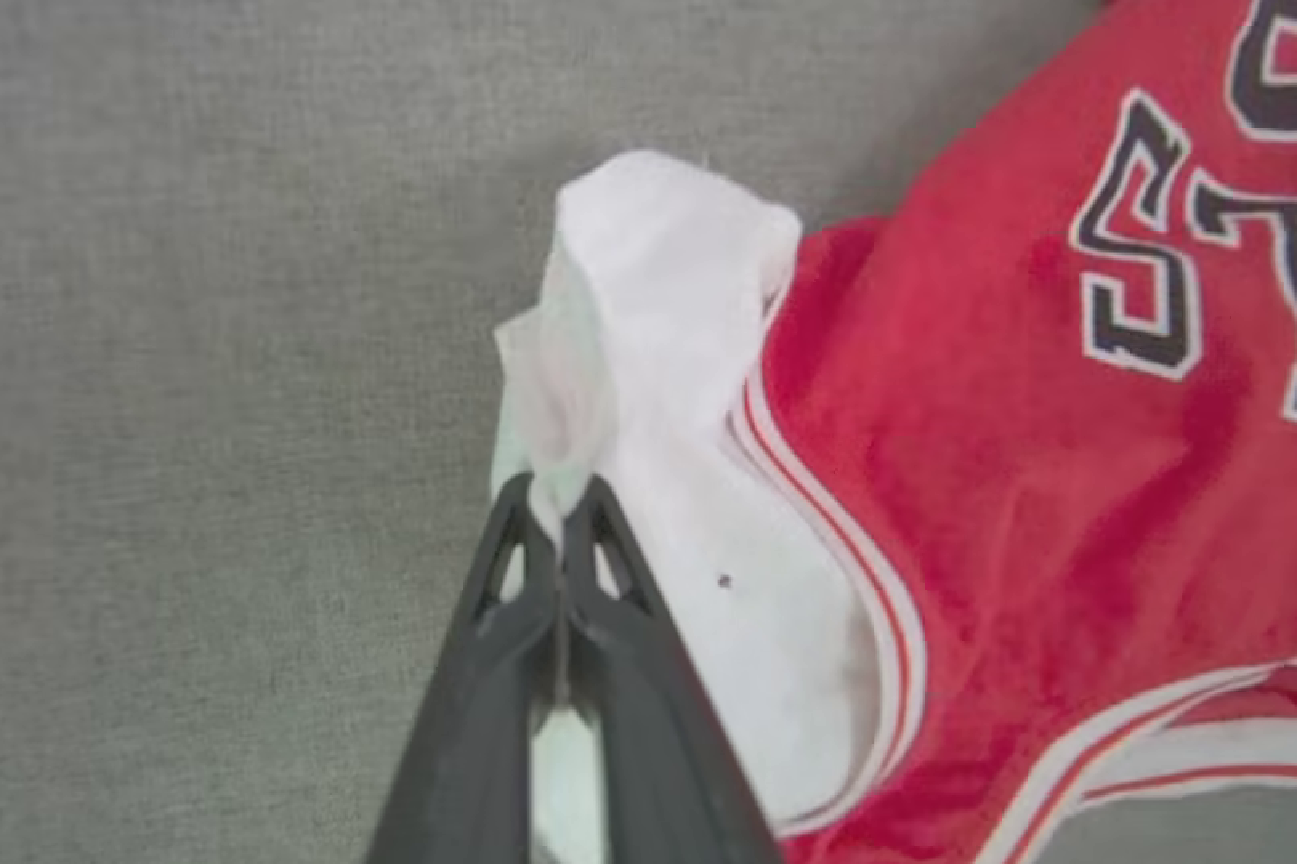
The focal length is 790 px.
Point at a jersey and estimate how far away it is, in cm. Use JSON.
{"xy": [1167, 403], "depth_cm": 16.3}
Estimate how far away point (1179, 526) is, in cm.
15.5
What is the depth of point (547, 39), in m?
0.192
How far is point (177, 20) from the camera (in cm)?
18.0
